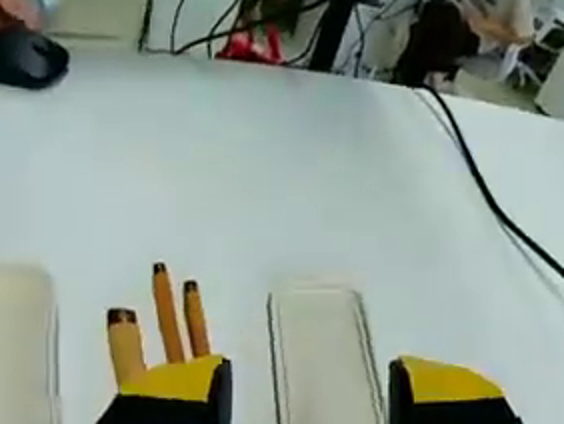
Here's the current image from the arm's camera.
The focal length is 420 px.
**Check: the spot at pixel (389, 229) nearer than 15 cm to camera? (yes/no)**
No

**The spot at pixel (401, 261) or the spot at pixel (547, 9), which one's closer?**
spot at pixel (401, 261)

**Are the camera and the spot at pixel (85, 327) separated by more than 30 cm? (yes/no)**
No

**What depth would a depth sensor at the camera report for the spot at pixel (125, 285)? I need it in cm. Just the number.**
21.5

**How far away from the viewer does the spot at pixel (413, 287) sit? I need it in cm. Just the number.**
26.7

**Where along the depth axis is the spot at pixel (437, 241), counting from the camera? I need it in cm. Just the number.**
30.6

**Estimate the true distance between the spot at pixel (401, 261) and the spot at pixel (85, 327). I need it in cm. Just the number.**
20.3

